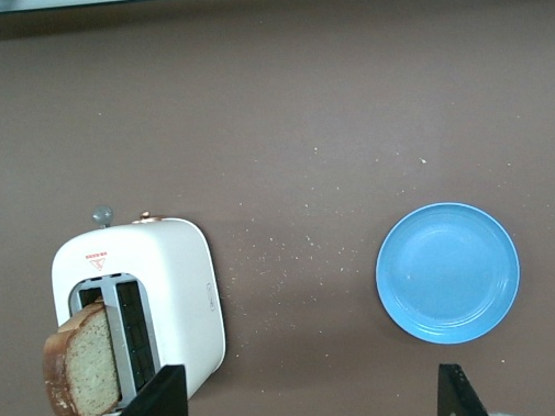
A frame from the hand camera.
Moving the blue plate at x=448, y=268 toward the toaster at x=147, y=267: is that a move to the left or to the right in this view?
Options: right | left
left
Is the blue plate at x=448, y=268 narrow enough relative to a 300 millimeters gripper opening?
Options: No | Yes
Yes
